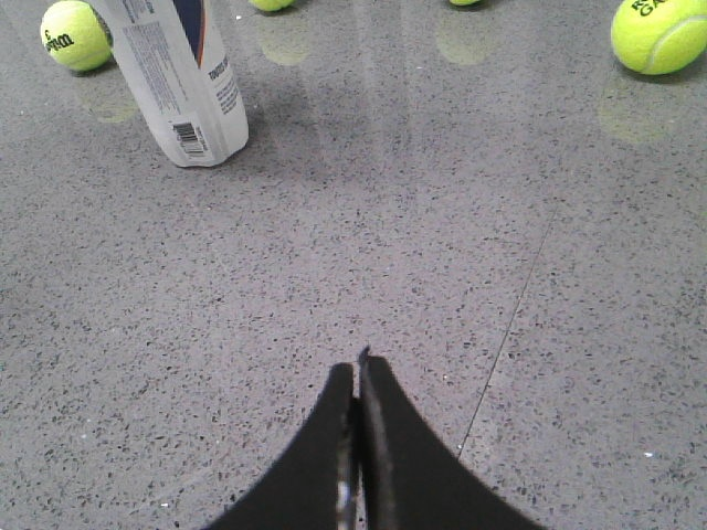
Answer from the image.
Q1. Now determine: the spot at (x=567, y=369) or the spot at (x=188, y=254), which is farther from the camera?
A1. Probably the spot at (x=188, y=254).

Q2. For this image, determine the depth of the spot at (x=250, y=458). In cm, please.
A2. Its depth is about 26.1 centimetres.

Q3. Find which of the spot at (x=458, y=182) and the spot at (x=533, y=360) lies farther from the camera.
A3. It's the spot at (x=458, y=182).

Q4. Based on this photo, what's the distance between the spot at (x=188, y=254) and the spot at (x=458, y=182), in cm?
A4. Around 18.9 centimetres.

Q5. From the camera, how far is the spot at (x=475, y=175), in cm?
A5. 37.5 centimetres.

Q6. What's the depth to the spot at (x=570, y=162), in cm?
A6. Depth: 36.8 centimetres.

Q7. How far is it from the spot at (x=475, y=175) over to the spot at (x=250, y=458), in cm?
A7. Roughly 23.2 centimetres in a straight line.

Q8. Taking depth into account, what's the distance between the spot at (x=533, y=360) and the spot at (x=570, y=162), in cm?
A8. 15.9 centimetres or so.

